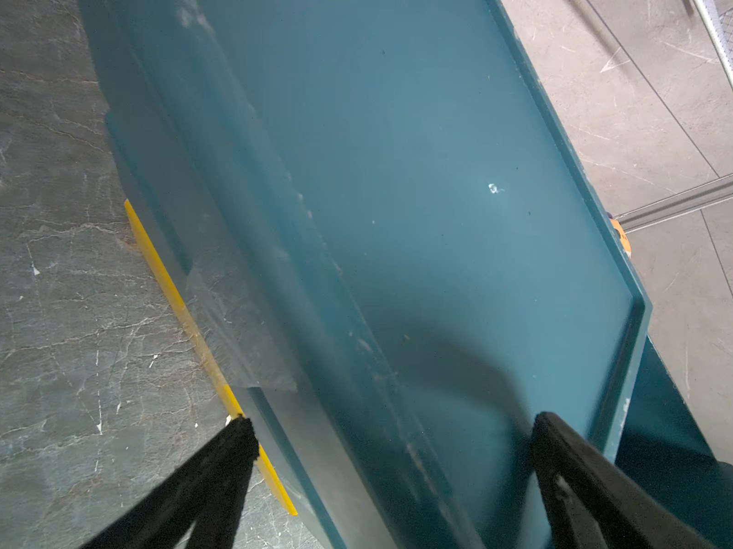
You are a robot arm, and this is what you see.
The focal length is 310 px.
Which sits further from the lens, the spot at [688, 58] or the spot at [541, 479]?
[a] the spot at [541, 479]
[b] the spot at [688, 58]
b
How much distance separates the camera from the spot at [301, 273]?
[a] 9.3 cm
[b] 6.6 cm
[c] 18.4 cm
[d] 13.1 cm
b
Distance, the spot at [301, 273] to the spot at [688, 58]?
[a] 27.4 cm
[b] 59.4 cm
b
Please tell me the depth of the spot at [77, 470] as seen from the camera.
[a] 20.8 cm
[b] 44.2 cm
a
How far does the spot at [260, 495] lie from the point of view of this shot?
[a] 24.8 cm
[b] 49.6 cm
a
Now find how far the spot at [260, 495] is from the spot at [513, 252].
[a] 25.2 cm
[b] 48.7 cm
a
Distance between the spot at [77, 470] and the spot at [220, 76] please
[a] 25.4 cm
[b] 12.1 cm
a
